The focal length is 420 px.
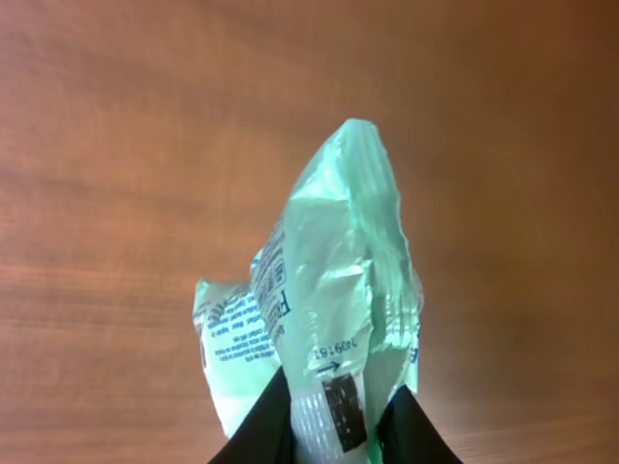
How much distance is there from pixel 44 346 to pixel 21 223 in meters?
0.066

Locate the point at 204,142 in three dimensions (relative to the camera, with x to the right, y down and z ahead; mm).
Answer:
(-56, -49, 231)

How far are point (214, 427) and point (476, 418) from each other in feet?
0.780

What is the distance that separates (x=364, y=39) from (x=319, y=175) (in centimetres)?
19.6

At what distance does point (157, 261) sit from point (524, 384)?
1.145 feet

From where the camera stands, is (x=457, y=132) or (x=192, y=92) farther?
(x=457, y=132)

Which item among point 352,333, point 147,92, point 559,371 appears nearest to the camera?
point 352,333

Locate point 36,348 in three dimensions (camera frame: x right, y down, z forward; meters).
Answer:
(-0.142, 0.061, 0.228)

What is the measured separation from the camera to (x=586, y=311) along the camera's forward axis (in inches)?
15.47

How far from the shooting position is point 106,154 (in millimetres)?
216

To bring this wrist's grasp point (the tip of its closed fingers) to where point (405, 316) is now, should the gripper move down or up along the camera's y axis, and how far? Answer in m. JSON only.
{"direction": "up", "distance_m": 0.018}

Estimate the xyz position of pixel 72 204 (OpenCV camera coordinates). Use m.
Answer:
(-0.118, -0.014, 0.217)

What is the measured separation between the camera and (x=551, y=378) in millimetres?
398

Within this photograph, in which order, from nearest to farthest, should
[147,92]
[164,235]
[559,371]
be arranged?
[147,92] < [164,235] < [559,371]

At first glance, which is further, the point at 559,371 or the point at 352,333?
the point at 559,371

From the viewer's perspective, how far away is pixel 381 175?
0.282 feet

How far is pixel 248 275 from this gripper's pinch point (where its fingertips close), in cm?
17.0

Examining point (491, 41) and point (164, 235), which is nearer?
point (164, 235)

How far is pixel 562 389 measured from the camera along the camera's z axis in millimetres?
410

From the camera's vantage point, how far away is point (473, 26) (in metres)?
0.270

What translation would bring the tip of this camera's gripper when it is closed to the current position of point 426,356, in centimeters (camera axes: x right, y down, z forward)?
(8.7, 6.5, 23.4)

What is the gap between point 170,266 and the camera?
0.241 metres

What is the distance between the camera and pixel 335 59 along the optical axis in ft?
0.803

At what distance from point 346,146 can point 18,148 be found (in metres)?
0.187

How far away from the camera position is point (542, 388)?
39.6cm

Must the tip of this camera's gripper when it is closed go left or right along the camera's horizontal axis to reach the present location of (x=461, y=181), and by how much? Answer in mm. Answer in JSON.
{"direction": "right", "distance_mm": 104}

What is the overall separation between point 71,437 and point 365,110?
25.6cm
